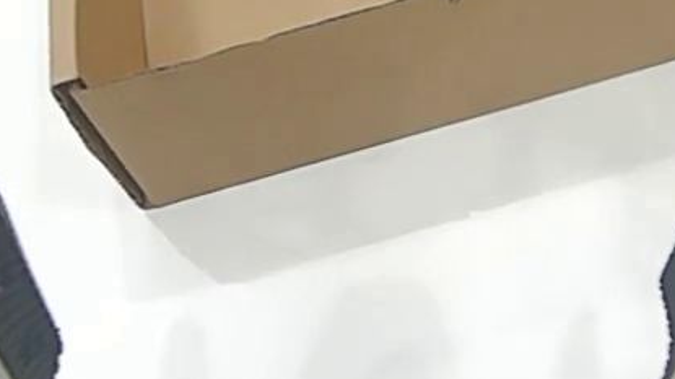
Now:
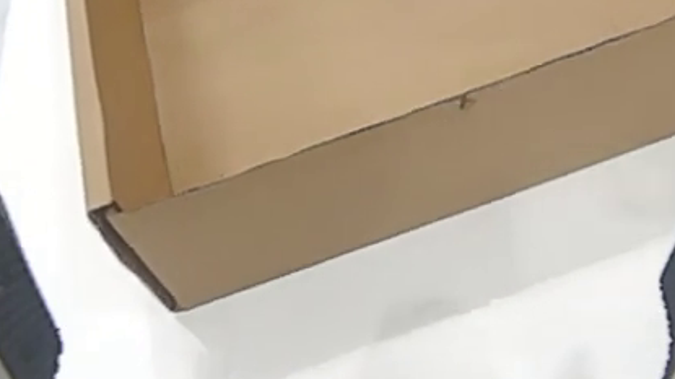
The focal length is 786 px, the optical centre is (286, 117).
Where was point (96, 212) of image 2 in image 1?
[60, 87]
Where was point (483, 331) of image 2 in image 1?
[461, 245]
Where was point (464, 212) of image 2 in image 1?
[451, 126]
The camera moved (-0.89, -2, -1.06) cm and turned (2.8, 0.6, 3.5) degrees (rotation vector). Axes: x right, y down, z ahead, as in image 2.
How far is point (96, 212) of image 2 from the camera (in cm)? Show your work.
Same point in image 1: (60, 87)
Lens distortion: small
Corrected for the turn = (60, 87) rotated by (-2.8, -0.6, -3.5) degrees = (51, 140)
Parallax in y = 140 - 212 = -72 px
Pixels from centre = 140 - 117 = 23 px
Depth = (focal length · move down - pixels from centre · move ahead) / parallax = (786 · (-2) - 23 · (-1.06)) / (-72) = (-1572 - (-24.38)) / (-72) = -1547.62 / (-72) = 21.5 cm
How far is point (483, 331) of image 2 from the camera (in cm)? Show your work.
Same point in image 1: (461, 245)
Lens distortion: small
Corrected for the turn = (461, 245) rotated by (-2.8, -0.6, -3.5) degrees = (463, 274)
Parallax in y = 274 - 331 = -57 px
Pixels from centre = 274 - 117 = 157 px
Depth = (focal length · move down - pixels from centre · move ahead) / parallax = (786 · (-2) - 157 · (-1.06)) / (-57) = (-1572 - (-166.42)) / (-57) = -1405.58 / (-57) = 24.7 cm
